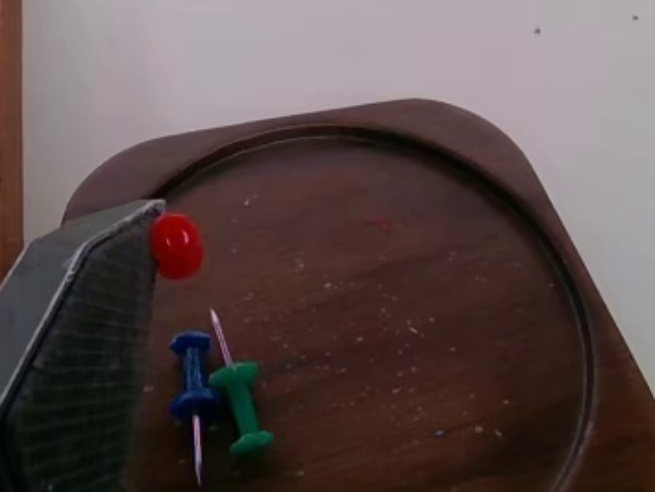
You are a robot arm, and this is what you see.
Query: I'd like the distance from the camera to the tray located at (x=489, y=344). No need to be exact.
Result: Approximately 0.13 m.
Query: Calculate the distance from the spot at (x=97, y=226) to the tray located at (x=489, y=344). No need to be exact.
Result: Approximately 0.07 m.
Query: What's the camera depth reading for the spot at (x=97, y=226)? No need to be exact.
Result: Approximately 0.09 m.
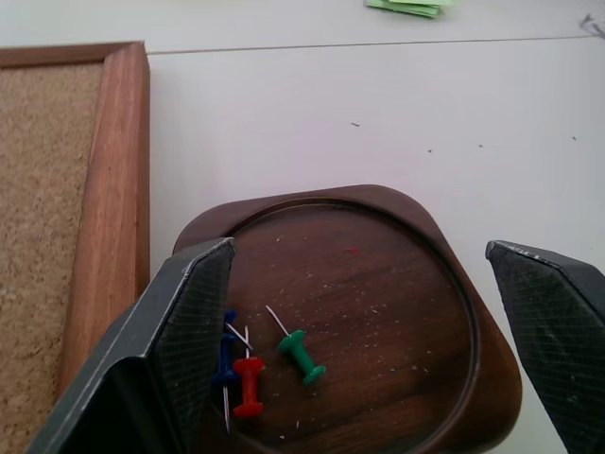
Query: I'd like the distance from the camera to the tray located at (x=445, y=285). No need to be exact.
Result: Approximately 0.12 m.
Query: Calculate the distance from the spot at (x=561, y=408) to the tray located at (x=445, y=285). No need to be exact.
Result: Approximately 0.06 m.
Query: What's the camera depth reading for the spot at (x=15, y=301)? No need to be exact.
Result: Approximately 0.10 m.
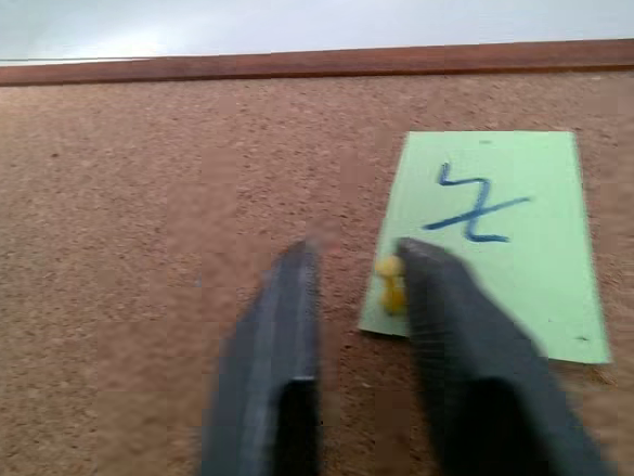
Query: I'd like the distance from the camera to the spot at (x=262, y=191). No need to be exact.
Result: Approximately 0.14 m.
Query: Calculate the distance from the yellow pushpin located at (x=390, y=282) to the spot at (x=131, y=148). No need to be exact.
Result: Approximately 0.13 m.
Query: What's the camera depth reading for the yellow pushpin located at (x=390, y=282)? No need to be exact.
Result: Approximately 0.10 m.
